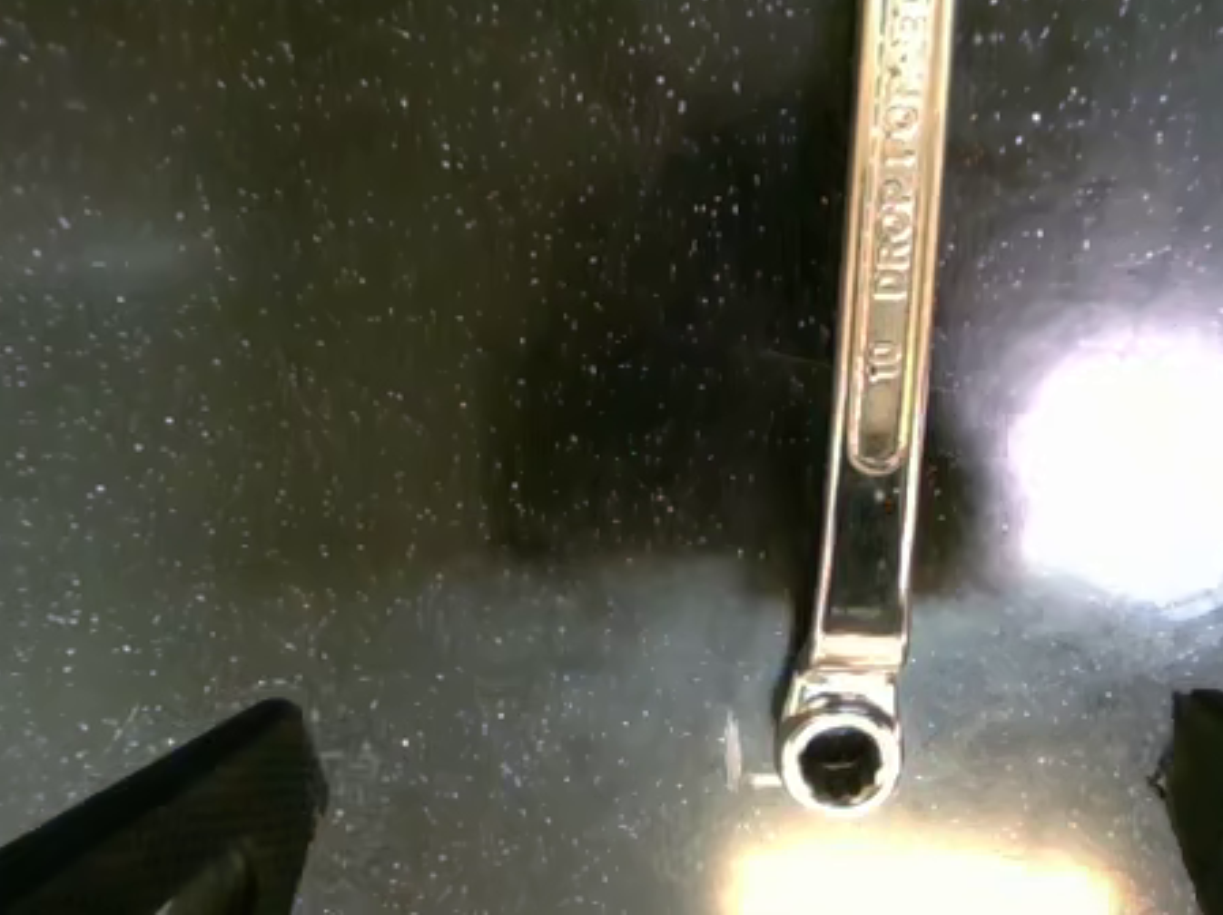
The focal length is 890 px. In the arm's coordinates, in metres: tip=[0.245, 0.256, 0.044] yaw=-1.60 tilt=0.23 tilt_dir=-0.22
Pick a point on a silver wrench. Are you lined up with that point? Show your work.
Silver wrench: at (837, 733)
Where the gripper would land: (726, 616)
Gap right in the image ≈ 0.016 m
Gap up in the image ≈ -0.015 m
Image right, in the arm's axes = (cos(yaw), sin(yaw)) = (cos(-1.60), sin(-1.60)) = (-0.029, -1.000)
Image up, in the arm's axes = (-sin(yaw), cos(yaw)) = (1.000, -0.029)
Move = gap right × image right + gap up × image up = 0.016 × (-0.029, -1.000) + (-0.015) × (1.000, -0.029) = (-0.015, -0.016) m
New position = tip + move = (0.245, 0.256) + (-0.015, -0.016) = (0.230, 0.240) m
Distance to move = √((-0.015)² + (-0.016)²) = 0.022 m
Lined up (within 0.02 m)? 0.022 ≥ 0.02, so no
